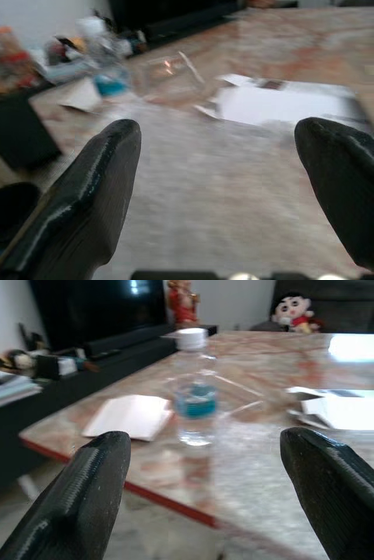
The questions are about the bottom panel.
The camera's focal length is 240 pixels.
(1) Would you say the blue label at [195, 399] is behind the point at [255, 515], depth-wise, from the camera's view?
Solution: Yes
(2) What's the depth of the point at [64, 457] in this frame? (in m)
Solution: 0.312 m
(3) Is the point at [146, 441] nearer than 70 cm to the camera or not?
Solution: Yes
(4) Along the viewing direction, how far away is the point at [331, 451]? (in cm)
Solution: 7.2 cm
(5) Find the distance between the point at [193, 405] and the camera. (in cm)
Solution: 27.3 cm
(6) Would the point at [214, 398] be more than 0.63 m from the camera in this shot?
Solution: No
